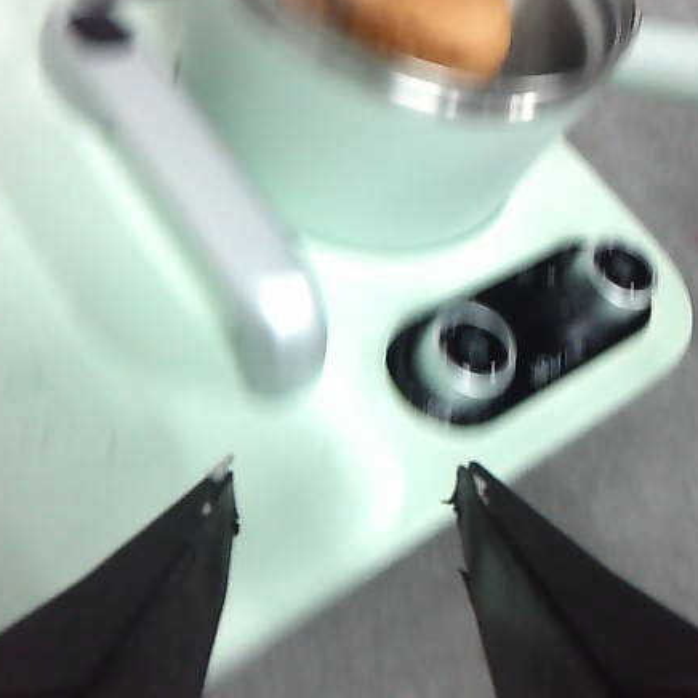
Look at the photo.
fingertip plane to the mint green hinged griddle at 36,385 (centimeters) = 6.8
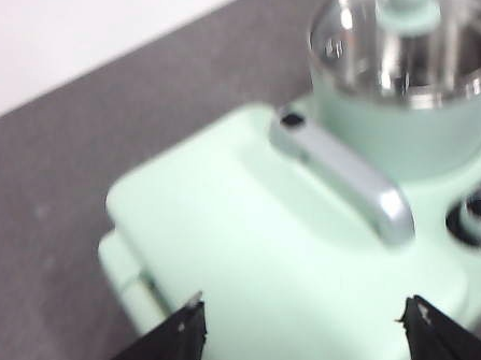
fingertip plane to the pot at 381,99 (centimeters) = 24.4
